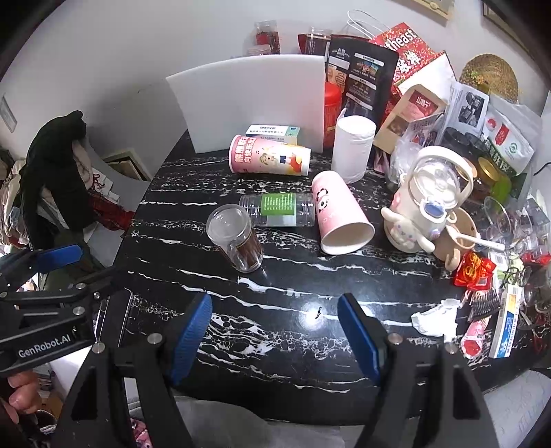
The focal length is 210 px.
> Tell me if the phone @ (113, 319) is farther away than the white cartoon kettle @ (427, 202). Reply YES or NO.
YES
> between the small box @ (273, 132) and the pink panda cup @ (338, 213) which is further from camera
Tell me briefly.
The small box, by depth.
> Tell me which of the green label @ (277, 210) and the pink printed tube @ (271, 160) sits nearer to the lens. Tell me briefly.
the green label
> Distance between the white paper cup @ (353, 146) and the green label @ (277, 210) please
Tell me briefly.
I get 18.5 cm.
> depth check: the white board @ (251, 102) beyond point (215, 228)? Reply YES or NO.
YES
> From this vantage point, how far off is the white paper cup @ (353, 146)? Tell me briefly.
Roughly 34.2 cm.
> Please compare point (157, 165) and point (238, 264) and say which is nearer to the camera. Tell me briefly.
Point (238, 264) is nearer.
> Estimate the distance that separates the phone @ (113, 319) and the small box @ (273, 132). Tell me briefly.
It's about 54.3 cm.
